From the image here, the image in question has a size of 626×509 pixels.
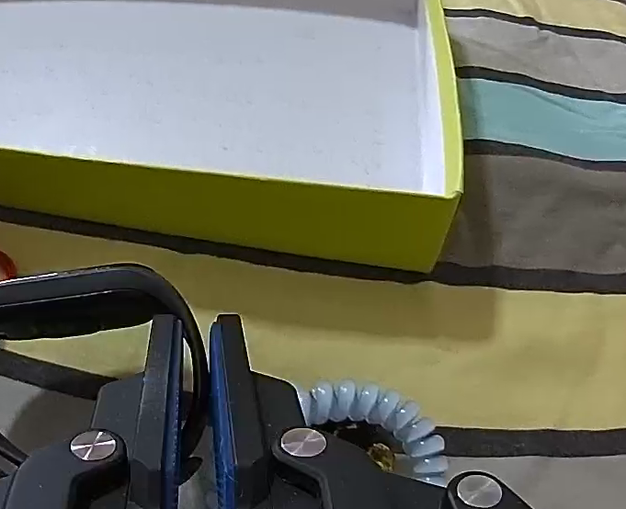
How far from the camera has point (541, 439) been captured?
0.461 ft

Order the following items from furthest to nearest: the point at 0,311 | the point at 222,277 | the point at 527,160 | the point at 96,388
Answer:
the point at 527,160 > the point at 222,277 > the point at 96,388 > the point at 0,311

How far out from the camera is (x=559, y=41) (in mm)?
249

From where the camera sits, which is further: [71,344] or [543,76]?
[543,76]

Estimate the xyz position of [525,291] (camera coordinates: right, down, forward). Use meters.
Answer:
(0.066, 0.012, 0.166)

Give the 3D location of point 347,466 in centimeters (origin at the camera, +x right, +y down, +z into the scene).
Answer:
(0.6, 3.0, 7.6)

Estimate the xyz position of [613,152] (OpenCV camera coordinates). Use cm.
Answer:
(12.3, -3.6, 20.3)

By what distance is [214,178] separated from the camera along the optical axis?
141 mm

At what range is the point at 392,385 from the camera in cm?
14.8

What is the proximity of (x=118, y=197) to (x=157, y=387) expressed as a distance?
8.1 centimetres

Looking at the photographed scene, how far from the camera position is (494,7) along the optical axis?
26.1 centimetres

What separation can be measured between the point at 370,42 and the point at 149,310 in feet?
0.533

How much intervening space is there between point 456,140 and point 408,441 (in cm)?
8.2

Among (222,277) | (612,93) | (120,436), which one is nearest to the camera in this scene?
(120,436)

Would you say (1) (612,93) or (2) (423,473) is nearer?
(2) (423,473)

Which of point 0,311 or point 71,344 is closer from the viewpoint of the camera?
point 0,311

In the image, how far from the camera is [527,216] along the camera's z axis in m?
0.182

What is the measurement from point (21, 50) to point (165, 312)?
0.562ft

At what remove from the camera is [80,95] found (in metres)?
0.201

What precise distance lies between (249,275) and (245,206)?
24 millimetres

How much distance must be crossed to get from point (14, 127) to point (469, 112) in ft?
0.578

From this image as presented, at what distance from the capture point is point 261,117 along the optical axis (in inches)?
7.90

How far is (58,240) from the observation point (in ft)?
0.542
